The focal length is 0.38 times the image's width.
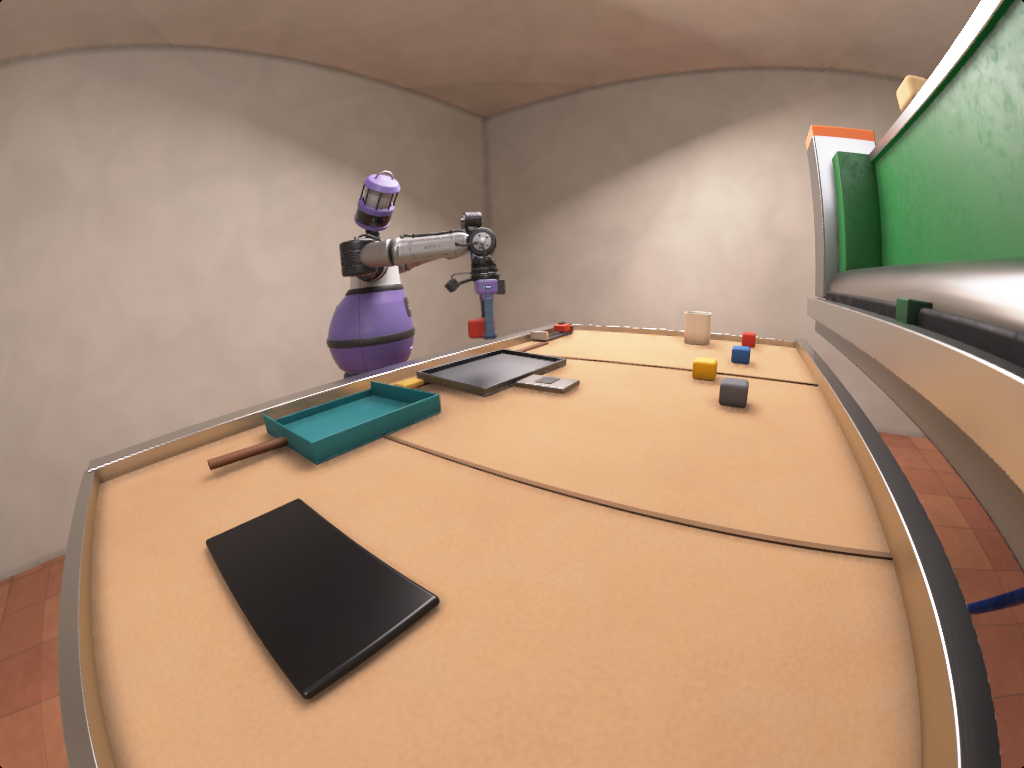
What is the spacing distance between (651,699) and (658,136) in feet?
10.611

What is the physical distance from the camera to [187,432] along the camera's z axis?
53.1 centimetres

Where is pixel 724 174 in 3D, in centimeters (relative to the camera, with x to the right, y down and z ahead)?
(154.3, -152.1, 221.2)

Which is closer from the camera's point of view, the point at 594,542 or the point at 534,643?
the point at 534,643

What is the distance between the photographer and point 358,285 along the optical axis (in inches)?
52.42

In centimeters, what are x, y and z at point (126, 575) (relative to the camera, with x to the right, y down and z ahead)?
(-39.7, 19.7, 21.5)

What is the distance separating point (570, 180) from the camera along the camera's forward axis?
2.919m

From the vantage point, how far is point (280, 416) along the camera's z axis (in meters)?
0.685

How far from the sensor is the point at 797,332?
220.8 centimetres

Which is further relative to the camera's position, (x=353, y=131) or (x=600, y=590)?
(x=353, y=131)

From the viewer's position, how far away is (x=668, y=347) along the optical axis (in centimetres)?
120.4

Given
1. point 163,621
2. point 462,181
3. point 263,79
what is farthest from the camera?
point 462,181

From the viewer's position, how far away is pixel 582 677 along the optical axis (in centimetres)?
18.8

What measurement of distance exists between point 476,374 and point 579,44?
255.0 centimetres

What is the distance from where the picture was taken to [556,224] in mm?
3109

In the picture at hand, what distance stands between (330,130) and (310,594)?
9.187ft

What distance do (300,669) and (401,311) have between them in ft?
4.394

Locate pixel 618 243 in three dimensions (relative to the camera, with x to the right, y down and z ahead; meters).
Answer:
(0.848, -1.118, 2.847)

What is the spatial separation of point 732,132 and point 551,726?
320.6 cm

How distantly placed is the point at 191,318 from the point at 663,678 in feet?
7.726

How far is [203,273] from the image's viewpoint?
5.163ft

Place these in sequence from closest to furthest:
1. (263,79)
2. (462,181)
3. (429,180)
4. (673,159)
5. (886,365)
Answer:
(886,365), (263,79), (673,159), (429,180), (462,181)

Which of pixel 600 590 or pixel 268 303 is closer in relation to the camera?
pixel 600 590
